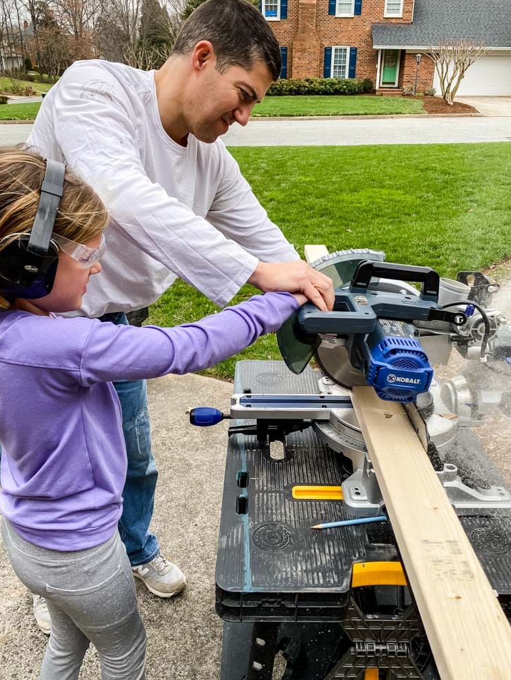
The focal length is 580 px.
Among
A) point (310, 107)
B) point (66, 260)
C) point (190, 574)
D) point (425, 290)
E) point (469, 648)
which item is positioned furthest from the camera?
point (310, 107)

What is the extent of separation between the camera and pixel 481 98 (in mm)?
22410

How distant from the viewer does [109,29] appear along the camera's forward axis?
25.4 m

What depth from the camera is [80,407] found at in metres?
1.19

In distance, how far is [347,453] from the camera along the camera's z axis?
1682mm

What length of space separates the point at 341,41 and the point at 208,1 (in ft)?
87.4

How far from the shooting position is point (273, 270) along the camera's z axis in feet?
4.28

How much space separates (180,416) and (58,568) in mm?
1976

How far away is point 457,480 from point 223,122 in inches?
44.6

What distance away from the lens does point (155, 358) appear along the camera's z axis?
112 cm

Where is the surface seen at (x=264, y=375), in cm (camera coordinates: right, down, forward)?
(4, 14, 233)

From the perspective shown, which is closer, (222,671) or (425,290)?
(425,290)

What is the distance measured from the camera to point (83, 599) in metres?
1.26

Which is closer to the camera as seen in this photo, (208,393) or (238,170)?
(238,170)

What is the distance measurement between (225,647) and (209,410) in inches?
28.4

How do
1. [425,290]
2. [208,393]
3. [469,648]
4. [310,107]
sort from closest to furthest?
[469,648] → [425,290] → [208,393] → [310,107]

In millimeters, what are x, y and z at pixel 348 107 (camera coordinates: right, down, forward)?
(2831, -7058, 17423)

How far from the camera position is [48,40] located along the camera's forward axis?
29.2 metres

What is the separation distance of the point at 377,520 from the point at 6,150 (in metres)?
1.21

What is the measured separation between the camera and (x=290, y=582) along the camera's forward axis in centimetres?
128

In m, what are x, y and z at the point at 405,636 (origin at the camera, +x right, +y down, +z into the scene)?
(0.36, 0.71, 1.38)

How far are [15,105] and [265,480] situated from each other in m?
21.3

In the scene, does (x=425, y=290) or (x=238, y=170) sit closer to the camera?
(x=425, y=290)
